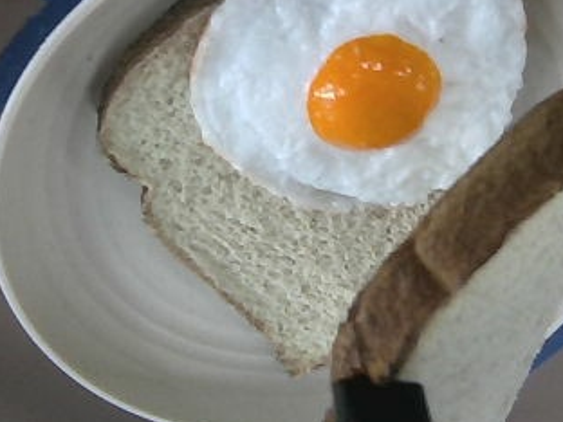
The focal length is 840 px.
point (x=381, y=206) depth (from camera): 25.6 centimeters
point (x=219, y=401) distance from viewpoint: 29.9 centimeters
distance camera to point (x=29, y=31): 22.5 centimeters
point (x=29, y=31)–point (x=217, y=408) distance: 14.4 centimeters
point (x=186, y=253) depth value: 25.6 centimeters
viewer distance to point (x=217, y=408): 29.8 centimeters
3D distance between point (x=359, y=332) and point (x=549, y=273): 4.5 centimeters
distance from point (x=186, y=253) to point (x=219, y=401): 6.8 centimeters
